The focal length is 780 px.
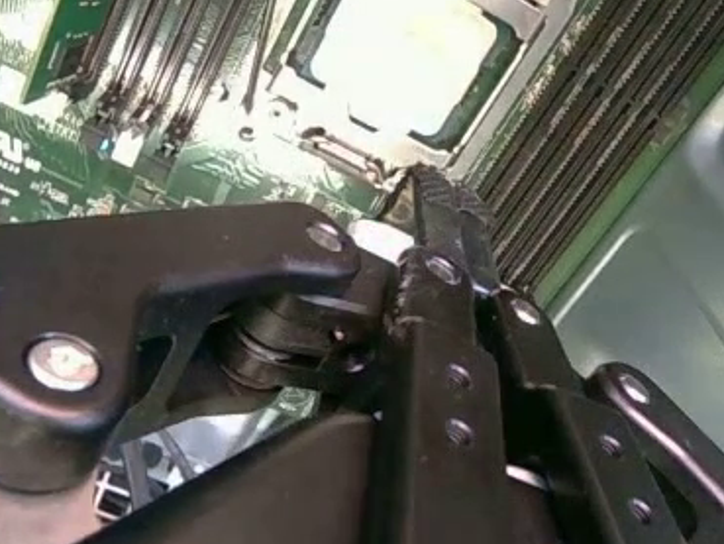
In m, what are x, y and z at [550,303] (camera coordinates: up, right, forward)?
(-0.011, 0.066, 0.270)

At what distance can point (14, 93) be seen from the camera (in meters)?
0.23

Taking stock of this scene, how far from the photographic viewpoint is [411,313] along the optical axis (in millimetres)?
106

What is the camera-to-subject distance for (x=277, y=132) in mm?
235

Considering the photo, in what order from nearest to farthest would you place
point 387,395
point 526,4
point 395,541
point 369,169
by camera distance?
point 395,541
point 387,395
point 526,4
point 369,169

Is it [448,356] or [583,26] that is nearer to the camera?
[448,356]

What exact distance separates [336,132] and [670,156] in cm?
10.5

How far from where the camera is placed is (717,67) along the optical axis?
0.23m

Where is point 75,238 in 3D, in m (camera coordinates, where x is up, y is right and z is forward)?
(0.004, -0.032, 0.086)

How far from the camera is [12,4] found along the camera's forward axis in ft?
0.73

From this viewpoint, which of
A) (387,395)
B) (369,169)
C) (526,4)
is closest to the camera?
(387,395)

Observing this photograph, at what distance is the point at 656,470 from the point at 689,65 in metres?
0.16

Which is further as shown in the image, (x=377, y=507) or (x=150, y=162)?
(x=150, y=162)

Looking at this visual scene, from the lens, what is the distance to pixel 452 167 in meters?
0.24

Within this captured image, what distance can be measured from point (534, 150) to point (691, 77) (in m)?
0.05

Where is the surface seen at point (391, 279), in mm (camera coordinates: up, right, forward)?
(-1, 5, 122)

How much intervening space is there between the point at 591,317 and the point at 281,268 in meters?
0.17

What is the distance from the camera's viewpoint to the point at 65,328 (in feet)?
0.24

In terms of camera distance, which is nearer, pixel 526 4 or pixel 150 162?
pixel 526 4

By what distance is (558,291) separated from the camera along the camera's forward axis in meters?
0.27

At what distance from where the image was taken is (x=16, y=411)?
0.06 m

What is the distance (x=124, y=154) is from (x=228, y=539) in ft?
0.59

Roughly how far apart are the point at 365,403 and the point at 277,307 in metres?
0.02
